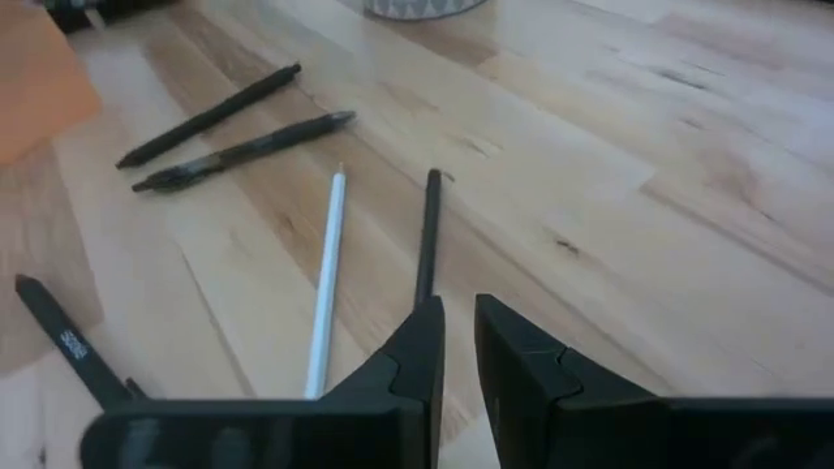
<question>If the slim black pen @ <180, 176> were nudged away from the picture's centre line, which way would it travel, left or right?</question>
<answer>Left</answer>
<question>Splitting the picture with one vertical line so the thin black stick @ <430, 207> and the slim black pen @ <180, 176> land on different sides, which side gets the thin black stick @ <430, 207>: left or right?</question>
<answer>Right</answer>
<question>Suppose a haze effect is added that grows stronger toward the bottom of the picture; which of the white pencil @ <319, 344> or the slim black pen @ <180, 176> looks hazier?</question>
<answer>The white pencil</answer>
